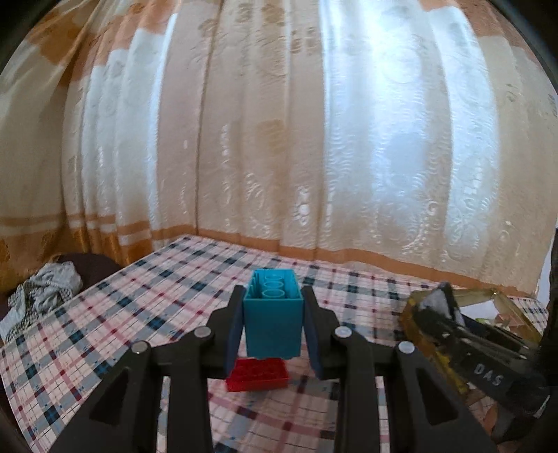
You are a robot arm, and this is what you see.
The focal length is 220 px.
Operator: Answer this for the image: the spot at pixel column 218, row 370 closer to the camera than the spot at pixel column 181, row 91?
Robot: Yes.
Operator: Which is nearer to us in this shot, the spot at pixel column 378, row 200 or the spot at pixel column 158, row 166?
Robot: The spot at pixel column 378, row 200.
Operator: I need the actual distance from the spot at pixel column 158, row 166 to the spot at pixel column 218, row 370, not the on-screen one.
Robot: 0.536 meters.
